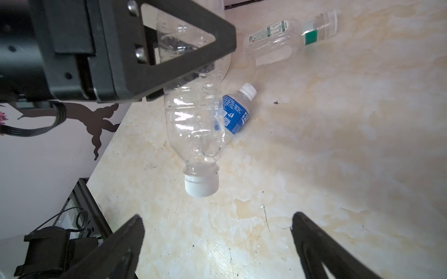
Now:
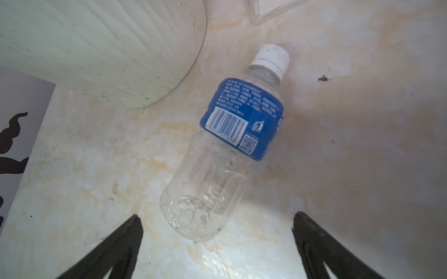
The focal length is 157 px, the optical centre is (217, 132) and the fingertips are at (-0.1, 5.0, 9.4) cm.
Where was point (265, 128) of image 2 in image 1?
[234, 117]
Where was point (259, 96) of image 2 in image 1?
[233, 103]
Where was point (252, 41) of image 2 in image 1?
[249, 78]
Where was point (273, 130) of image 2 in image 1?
[239, 119]
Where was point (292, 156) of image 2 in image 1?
[251, 137]
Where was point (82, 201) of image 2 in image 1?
[146, 148]
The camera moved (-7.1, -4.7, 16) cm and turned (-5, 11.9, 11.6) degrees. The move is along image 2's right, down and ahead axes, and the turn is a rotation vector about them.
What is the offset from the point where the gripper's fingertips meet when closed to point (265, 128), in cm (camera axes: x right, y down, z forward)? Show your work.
Match in image 1: (234, 117)
Lens distortion: small
With the camera's turn undone = (234, 117) rotated by (5, -11.9, -11.6) degrees = (197, 103)
Disparity in x = 197 - 265 = -68 px
Pixels from centre = 197 - 217 = -20 px
Depth = (focal length * move right - pixels from centre * move ahead) / disparity = (157 * (-7.1) - (-20) * 16) / (-68) = (-1114.7 - (-320)) / (-68) = -794.7 / (-68) = 11.7 cm
Right of the camera = (x - centre x) * depth / focal length = (265 - 217) * 11.7 / 157 = 3.6 cm
Down from the camera = (y - centre y) * depth / focal length = (128 - 132) * 11.7 / 157 = -0.3 cm
From the fingertips = (right, down, depth) - fingertips = (3.6, -0.3, 11.7) - (-0.1, 5.0, 9.4) = (3.7, -5.3, 2.3) cm
Would closing now pinch that exact spot? no
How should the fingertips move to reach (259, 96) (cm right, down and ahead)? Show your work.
Match in image 1: (233, 103)
Lens distortion: small
With the camera's turn undone = (233, 103) rotated by (5, -11.9, -11.6) degrees = (193, 89)
Disparity in x = 193 - 259 = -66 px
Pixels from centre = 193 - 217 = -24 px
Depth = (focal length * move right - pixels from centre * move ahead) / disparity = (157 * (-7.1) - (-24) * 16) / (-66) = (-1114.7 - (-384)) / (-66) = -730.7 / (-66) = 11.1 cm
Right of the camera = (x - centre x) * depth / focal length = (259 - 217) * 11.1 / 157 = 3.0 cm
Down from the camera = (y - centre y) * depth / focal length = (96 - 132) * 11.1 / 157 = -2.5 cm
From the fingertips = (right, down, depth) - fingertips = (3.0, -2.5, 11.1) - (-0.1, 5.0, 9.4) = (3.1, -7.5, 1.7) cm
Would closing now pinch that exact spot? no
